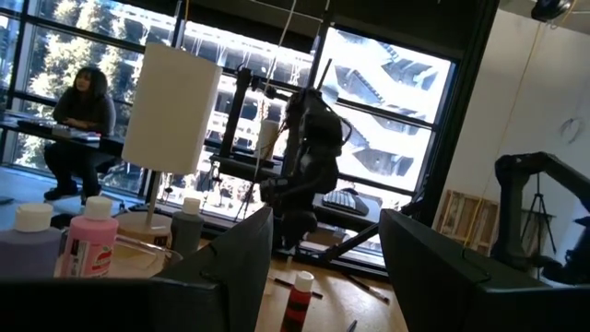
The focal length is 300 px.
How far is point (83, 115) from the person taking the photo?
2.537 metres

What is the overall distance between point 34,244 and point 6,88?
432.7 centimetres

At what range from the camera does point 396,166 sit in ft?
11.386

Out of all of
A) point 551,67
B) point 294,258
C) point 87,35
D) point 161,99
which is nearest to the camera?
point 161,99

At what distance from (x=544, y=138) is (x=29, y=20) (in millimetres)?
5686

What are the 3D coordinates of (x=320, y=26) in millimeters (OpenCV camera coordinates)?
(251, -1591, 3315)

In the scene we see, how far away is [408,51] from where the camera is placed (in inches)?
132.88

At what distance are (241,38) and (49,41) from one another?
2141mm

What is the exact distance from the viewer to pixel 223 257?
0.068 metres

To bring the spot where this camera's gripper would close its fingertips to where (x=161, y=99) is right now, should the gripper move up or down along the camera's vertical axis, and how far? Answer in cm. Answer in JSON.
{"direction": "up", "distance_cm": 15.8}

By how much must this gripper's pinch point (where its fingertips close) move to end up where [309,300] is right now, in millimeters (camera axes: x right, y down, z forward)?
(8, 184, 351)

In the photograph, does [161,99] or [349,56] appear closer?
[161,99]

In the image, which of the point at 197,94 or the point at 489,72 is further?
the point at 489,72

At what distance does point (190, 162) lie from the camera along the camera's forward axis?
0.644 m

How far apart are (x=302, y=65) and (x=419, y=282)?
350.5 cm

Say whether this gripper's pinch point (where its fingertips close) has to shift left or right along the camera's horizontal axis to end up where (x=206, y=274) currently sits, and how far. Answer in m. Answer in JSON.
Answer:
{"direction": "left", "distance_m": 0.028}

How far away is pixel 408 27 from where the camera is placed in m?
3.333

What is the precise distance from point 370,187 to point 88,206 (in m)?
3.338

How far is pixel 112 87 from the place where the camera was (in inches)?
130.63

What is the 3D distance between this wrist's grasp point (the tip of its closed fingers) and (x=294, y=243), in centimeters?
48.4

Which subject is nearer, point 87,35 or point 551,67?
point 551,67

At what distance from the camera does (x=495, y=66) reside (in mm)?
3100

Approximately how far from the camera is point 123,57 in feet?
10.805

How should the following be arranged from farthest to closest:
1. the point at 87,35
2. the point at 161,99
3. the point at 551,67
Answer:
the point at 87,35 → the point at 551,67 → the point at 161,99

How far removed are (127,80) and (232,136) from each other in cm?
272.0

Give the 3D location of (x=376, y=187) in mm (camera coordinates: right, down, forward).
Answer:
(923, 219, 3500)

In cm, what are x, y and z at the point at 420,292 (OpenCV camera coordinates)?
(3.2, 3.2, 7.7)
